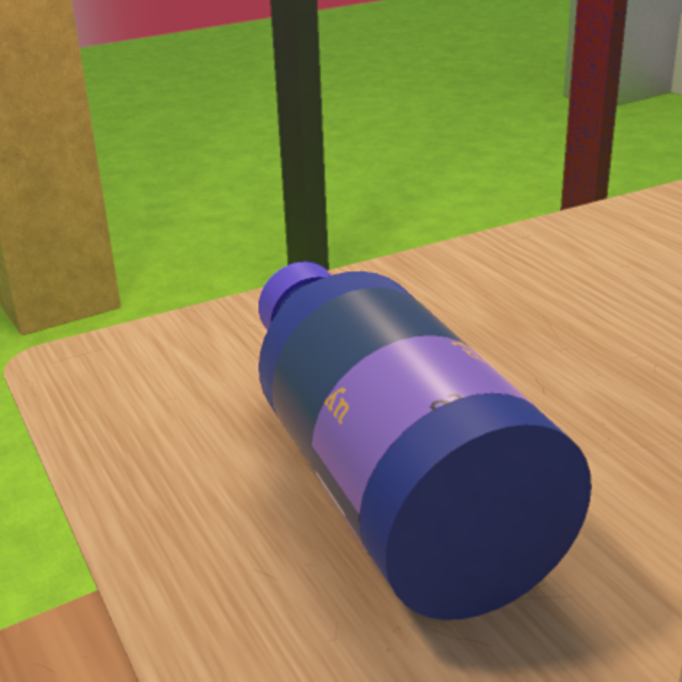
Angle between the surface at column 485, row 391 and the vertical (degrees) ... 77
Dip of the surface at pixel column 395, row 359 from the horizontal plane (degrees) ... 13
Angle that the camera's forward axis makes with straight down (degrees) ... 61
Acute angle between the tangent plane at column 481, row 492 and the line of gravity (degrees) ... 0
